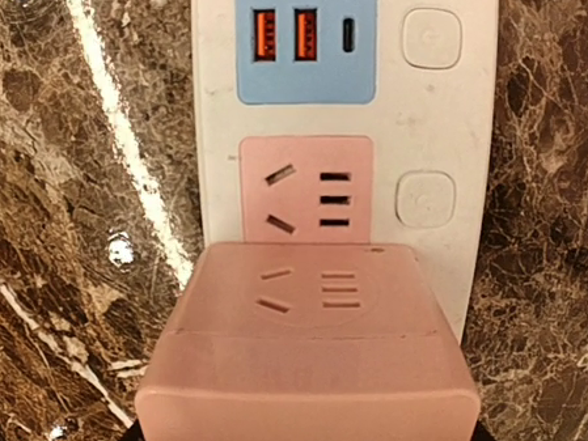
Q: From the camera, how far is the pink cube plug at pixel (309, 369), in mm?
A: The range from the camera to the pink cube plug at pixel (309, 369) is 72mm.
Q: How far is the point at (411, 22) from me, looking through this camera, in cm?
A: The point at (411, 22) is at a depth of 9.8cm.
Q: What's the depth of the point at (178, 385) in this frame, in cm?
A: In camera coordinates, the point at (178, 385) has a depth of 6.8cm.
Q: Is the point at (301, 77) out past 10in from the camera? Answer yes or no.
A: no
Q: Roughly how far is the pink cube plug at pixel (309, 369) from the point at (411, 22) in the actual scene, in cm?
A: Going straight from the pink cube plug at pixel (309, 369) to the point at (411, 22) covers 8.1cm.
